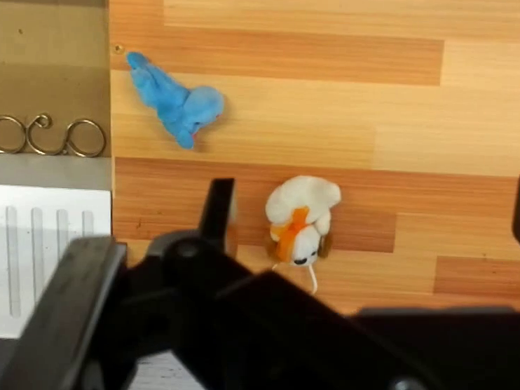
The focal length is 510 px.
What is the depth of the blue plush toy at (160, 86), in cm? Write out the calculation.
Actual size ≈ 6.6 cm
Edges: (126, 58), (206, 124)
Size in the image = √((206 − 126)² + (124 − 58)²) = 104 px
Distance from the camera = focal length × actual size / size in the image = 510 × 6.6 / 104 = 32.4 cm
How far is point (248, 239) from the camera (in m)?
0.377
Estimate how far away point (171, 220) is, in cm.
37.4
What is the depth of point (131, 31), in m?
0.351
